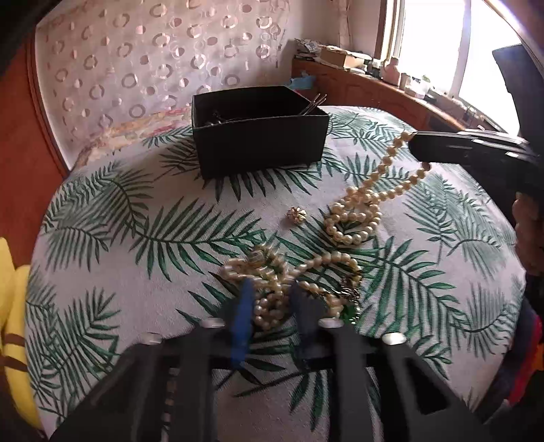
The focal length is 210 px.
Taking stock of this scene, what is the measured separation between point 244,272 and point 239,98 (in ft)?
0.77

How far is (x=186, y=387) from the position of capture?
4.5 centimetres

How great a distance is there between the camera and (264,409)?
0.09 m

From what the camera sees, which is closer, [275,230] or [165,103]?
[275,230]

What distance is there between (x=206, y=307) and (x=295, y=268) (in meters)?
0.06

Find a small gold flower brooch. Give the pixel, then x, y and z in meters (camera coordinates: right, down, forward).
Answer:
[296, 214], at (0.020, -0.014, 0.165)

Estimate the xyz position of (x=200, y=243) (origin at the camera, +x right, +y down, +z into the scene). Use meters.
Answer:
(-0.054, 0.009, 0.151)

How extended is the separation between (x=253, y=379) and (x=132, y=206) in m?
0.19

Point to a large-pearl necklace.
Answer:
(367, 207)

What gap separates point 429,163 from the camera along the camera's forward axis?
0.10 metres

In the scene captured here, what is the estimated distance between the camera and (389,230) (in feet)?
0.54

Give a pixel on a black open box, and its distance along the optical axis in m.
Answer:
[258, 136], 0.173 m

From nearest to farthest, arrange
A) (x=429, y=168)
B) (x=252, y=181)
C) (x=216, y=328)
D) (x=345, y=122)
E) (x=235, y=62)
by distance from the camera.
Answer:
(x=216, y=328), (x=429, y=168), (x=252, y=181), (x=345, y=122), (x=235, y=62)

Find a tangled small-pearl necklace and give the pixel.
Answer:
[288, 272]

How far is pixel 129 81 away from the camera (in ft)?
3.73

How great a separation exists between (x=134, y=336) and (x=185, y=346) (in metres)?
0.08

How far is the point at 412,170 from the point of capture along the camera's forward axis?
0.23 meters

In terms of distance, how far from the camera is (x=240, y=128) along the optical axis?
161 mm

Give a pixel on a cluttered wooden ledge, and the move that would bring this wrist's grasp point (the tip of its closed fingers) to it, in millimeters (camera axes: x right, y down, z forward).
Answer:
[391, 88], offset (803, -997, 855)

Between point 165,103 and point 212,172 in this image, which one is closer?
point 212,172

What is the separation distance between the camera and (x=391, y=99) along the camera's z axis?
3.394 ft

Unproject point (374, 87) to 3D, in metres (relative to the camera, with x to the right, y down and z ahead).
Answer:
(0.738, -1.028, 1.097)
